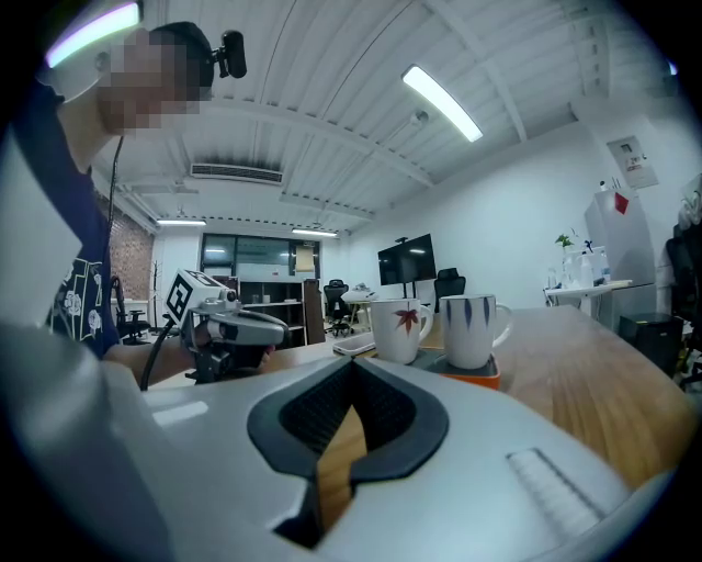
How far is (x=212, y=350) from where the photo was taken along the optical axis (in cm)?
17.7

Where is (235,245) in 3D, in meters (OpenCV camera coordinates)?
(-3.414, -0.876, 4.099)

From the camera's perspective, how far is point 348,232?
17.272ft

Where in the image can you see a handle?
(509,325)

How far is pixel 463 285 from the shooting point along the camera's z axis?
213.4 centimetres

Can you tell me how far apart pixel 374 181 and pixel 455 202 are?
5.025 ft

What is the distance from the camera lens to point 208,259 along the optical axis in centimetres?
373.6

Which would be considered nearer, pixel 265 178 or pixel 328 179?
pixel 265 178

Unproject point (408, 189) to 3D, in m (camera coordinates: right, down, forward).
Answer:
(1.128, -1.815, 3.150)

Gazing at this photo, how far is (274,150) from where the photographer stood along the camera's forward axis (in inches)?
76.69

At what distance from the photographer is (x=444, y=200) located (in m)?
2.527

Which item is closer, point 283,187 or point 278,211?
point 283,187

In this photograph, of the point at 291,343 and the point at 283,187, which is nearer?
the point at 291,343

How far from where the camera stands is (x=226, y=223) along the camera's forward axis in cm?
373.0

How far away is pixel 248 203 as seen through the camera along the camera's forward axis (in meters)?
3.166

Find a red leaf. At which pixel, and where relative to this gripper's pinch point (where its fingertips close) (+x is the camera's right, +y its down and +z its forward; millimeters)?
(407, 316), offset (78, 2, 108)

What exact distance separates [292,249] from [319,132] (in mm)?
3691

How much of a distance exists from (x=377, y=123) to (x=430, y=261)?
6.732 ft

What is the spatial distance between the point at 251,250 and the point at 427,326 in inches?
202.78
